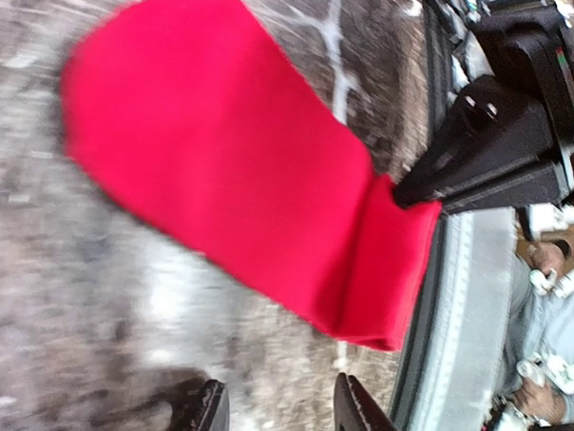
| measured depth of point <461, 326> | 27.1 centimeters |
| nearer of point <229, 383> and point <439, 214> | point <229, 383> |
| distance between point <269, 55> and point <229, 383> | 11.5 centimeters |
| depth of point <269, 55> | 10.8 centimeters |
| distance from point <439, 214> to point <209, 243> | 10.2 centimeters |
